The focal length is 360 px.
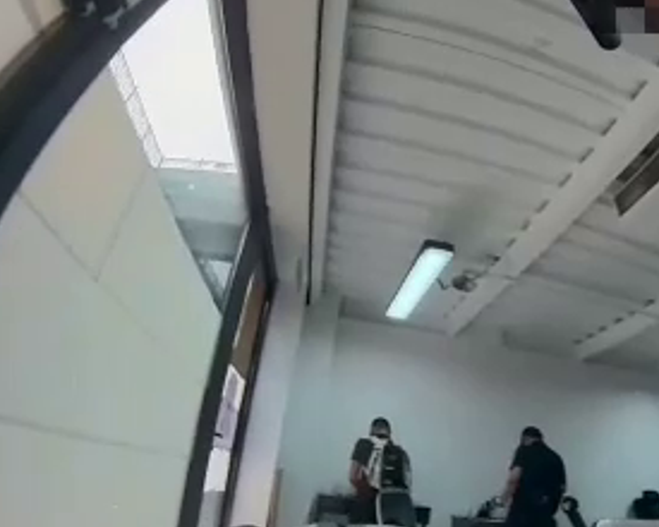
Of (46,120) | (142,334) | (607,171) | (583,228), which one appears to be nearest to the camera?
(46,120)

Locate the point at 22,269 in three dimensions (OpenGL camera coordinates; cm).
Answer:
(-61.0, 1.6, -60.6)

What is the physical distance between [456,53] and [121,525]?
250.2 centimetres

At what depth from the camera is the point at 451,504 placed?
304.8 centimetres

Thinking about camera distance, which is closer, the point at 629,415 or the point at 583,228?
the point at 583,228

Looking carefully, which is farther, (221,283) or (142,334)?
(221,283)

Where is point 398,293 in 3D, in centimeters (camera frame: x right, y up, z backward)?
(57.1, -23.6, -294.2)

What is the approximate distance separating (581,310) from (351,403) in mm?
2625

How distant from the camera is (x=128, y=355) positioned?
1053mm

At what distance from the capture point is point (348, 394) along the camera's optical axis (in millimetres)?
3602

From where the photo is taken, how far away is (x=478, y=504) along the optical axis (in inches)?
119.85

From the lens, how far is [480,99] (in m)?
1.900

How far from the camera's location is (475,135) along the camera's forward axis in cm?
210.4

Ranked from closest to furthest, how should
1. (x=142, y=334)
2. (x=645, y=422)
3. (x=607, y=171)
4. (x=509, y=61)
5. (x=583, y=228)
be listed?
(x=142, y=334), (x=509, y=61), (x=607, y=171), (x=583, y=228), (x=645, y=422)

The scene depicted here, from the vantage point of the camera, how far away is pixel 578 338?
3.796 m

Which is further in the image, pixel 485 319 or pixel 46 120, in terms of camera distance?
pixel 485 319

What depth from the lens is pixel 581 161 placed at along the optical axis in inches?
79.99

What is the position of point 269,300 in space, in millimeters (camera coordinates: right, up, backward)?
(-553, -333, -3305)

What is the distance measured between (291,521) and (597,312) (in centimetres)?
373.3

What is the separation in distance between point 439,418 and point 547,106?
10.100 feet

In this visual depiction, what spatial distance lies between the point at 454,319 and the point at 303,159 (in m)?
2.622

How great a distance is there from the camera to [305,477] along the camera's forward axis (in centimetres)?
293.4

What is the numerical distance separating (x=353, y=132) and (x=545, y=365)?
142.62 inches
